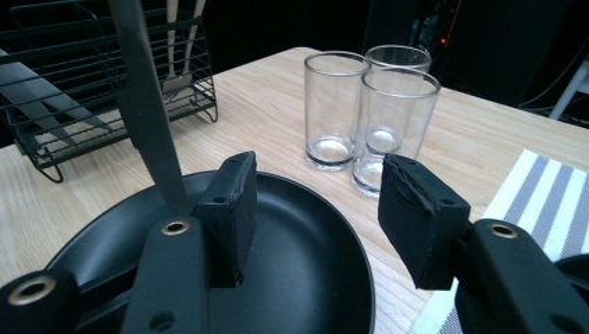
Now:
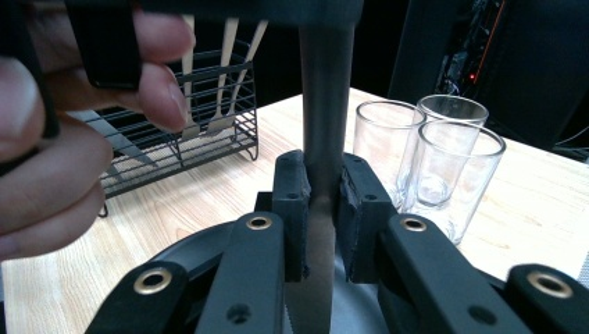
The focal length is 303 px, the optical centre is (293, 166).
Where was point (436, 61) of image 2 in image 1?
[407, 25]
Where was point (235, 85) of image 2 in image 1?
[187, 42]
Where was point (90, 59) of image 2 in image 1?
moved
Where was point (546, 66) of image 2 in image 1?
[512, 27]
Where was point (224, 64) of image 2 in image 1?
[171, 20]
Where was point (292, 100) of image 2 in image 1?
[254, 64]
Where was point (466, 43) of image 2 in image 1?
[437, 6]
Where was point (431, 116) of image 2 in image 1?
[376, 64]
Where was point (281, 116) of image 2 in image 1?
[242, 79]
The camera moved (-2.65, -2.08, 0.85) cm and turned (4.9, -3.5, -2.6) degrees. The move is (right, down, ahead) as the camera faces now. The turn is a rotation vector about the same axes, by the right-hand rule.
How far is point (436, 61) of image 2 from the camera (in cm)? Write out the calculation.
Match in image 1: (407, 25)
Lens distortion: small
With the camera's turn undone = (407, 25) rotated by (-4.9, 3.5, 2.6) degrees = (430, 58)
Disparity in x = 430 − 436 = -6 px, too small to triangulate
Depth ≈ 137.6 cm
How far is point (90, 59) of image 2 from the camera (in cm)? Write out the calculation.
Match in image 1: it moved, so can't triangulate
Depth ≈ 9.8 cm
